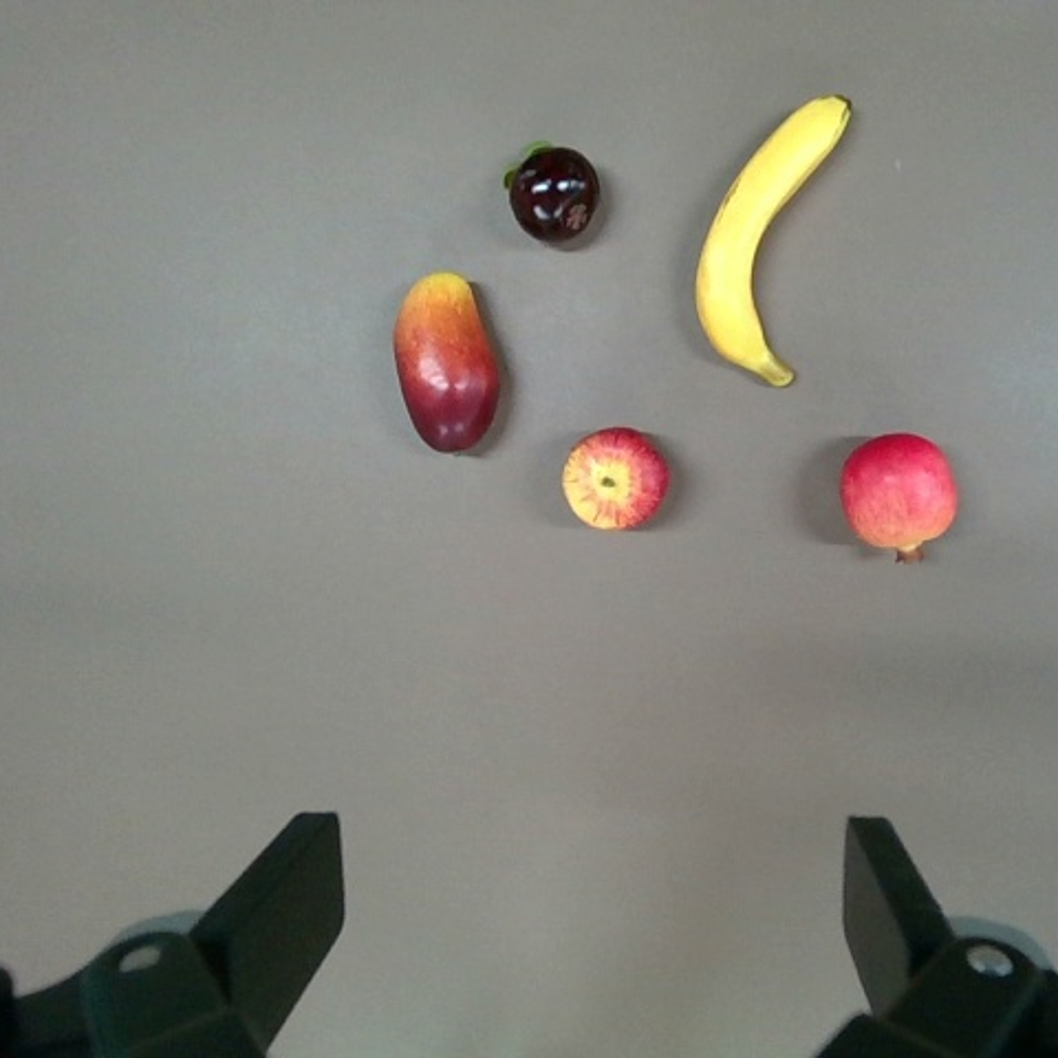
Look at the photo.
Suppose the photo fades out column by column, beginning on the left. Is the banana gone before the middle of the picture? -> no
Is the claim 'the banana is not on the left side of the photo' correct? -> yes
